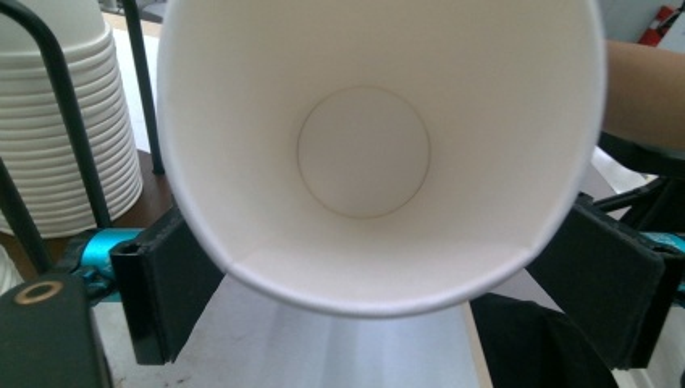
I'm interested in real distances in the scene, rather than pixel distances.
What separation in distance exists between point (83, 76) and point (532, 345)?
1.272ft

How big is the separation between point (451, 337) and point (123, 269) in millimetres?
181

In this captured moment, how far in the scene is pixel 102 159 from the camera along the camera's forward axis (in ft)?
0.570

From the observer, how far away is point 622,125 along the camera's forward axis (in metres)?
0.321

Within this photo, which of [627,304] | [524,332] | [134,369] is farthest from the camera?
[524,332]

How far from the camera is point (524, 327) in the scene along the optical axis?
0.339 metres

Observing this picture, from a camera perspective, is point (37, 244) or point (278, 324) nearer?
point (37, 244)

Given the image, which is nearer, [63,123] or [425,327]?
[63,123]

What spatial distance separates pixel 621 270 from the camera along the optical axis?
66mm

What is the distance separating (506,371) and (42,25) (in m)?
0.377

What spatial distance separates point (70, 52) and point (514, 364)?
378 millimetres

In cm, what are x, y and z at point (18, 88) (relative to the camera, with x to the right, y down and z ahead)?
(-12.4, -4.1, 13.4)

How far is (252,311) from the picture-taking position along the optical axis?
0.611ft

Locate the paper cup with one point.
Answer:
[364,154]

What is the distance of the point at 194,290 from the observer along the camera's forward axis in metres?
0.078

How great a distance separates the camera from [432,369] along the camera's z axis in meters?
0.181

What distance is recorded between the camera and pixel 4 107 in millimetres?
135

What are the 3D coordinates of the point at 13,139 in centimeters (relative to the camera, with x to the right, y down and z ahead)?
(-13.6, -2.2, 14.3)
